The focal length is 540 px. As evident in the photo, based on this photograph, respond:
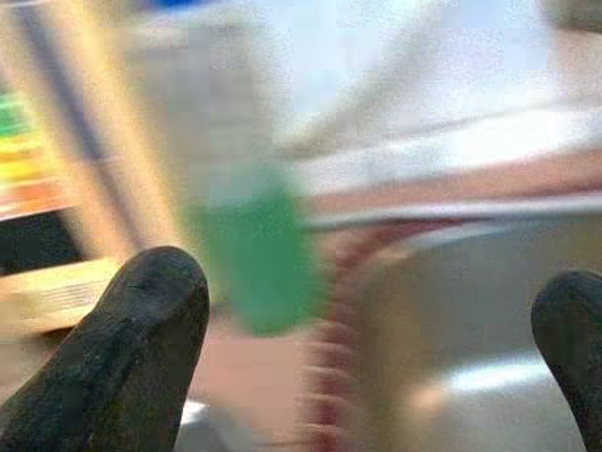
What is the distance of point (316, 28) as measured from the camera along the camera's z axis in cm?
39.8

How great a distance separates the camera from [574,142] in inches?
16.41

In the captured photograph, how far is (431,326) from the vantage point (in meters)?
0.388

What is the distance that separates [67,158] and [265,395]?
149mm

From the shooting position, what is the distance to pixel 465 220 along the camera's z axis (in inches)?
14.60

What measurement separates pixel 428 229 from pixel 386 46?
0.462 ft

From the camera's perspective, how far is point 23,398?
0.063 m

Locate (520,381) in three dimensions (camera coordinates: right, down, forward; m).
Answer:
(0.173, 0.122, 0.398)

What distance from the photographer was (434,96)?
413mm

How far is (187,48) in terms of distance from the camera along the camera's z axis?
235mm

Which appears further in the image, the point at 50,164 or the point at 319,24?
the point at 319,24

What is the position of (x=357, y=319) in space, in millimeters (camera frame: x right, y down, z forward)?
(36, 59, 332)

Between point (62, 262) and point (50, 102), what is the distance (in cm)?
8.7

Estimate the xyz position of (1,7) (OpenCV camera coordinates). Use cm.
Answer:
(-12.4, -9.1, 23.5)

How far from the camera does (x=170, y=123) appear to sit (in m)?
0.248

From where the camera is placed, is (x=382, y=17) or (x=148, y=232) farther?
(x=382, y=17)

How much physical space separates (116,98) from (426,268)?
0.751 ft

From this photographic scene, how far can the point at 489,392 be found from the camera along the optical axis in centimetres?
39.8

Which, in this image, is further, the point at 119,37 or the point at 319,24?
the point at 319,24

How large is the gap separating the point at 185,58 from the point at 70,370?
7.58 inches

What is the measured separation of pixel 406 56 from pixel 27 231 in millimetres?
282

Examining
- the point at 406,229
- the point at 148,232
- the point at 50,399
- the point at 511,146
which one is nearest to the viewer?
the point at 50,399

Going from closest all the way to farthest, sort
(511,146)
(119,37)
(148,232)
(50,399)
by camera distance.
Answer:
(50,399)
(119,37)
(148,232)
(511,146)
